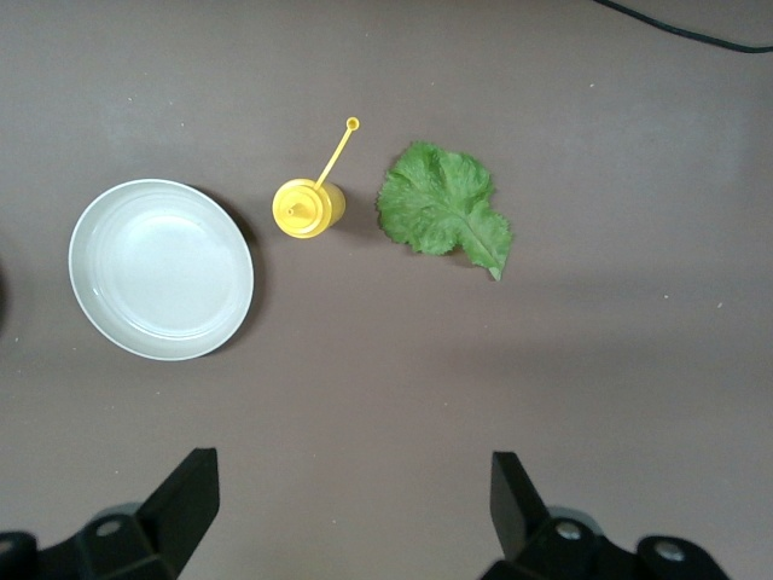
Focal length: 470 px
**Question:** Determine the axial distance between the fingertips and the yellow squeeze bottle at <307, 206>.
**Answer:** 21.2 cm.

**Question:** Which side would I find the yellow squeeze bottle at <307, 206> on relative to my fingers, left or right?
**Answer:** That's left.

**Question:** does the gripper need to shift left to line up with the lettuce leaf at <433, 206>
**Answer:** nope

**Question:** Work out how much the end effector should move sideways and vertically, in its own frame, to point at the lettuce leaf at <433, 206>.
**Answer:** You'd move 6.0 cm to the right and 11.1 cm up.

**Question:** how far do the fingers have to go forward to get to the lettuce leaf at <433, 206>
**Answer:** Roughly 34.9 cm.

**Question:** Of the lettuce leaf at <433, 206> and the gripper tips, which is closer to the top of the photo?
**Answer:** The lettuce leaf at <433, 206> is closer to the top edge than the gripper tips.

